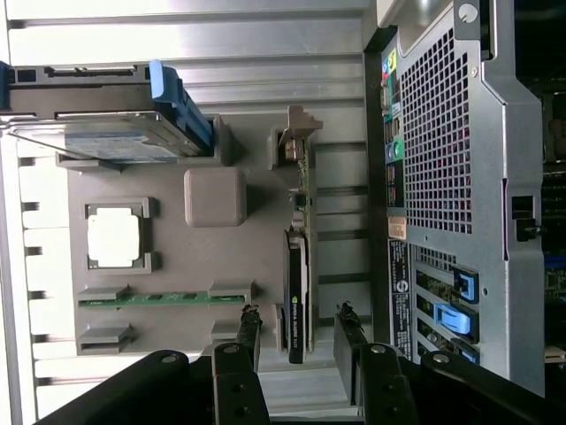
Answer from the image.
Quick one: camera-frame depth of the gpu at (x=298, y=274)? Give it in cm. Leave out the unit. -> 23.5
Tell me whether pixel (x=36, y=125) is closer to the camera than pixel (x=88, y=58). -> Yes.
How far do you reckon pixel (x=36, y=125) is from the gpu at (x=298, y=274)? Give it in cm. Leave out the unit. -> 16.8
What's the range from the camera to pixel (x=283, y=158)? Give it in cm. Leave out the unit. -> 28.4
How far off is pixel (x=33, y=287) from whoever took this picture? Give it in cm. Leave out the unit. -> 31.2
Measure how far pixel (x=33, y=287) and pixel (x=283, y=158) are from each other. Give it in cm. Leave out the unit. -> 25.4
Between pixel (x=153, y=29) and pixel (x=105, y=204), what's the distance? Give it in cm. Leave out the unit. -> 16.0
